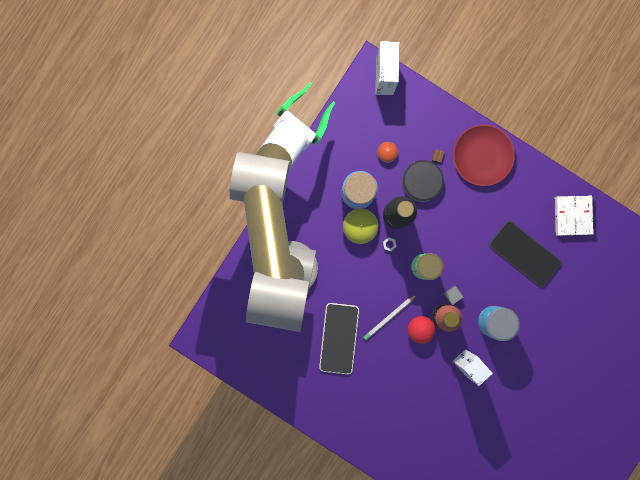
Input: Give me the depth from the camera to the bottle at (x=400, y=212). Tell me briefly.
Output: That's 2.05 m.
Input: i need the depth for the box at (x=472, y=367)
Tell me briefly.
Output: The depth is 2.09 m.
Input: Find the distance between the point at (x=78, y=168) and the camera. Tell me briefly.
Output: Maybe 3.00 m.
